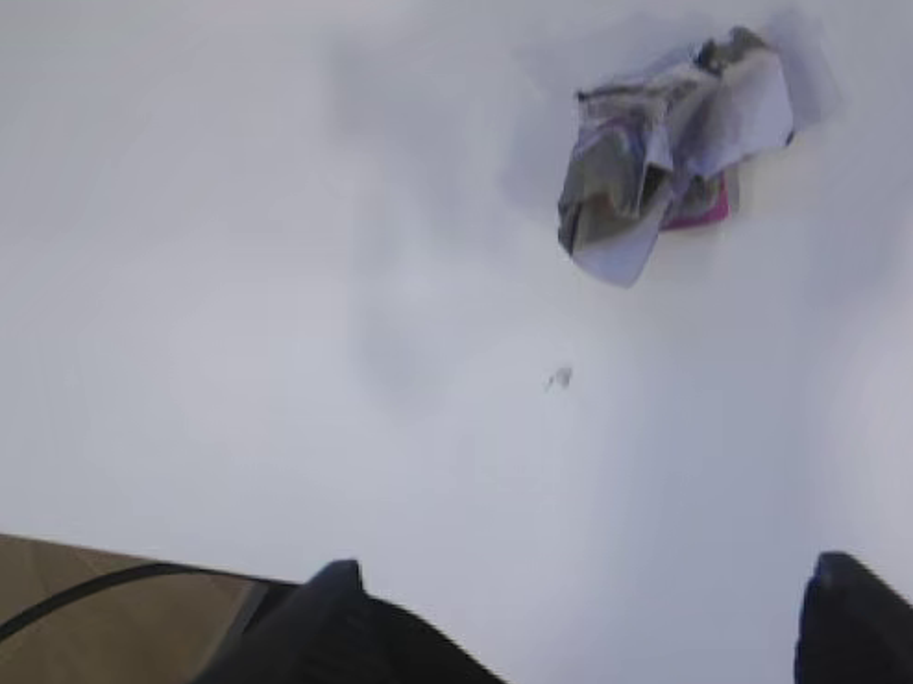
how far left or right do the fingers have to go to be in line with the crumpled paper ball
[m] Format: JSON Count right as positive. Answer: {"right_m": 0.018}
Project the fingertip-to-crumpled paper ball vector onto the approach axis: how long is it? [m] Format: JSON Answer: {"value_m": 0.085}
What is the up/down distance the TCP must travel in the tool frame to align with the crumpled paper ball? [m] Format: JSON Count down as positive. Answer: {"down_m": -0.042}
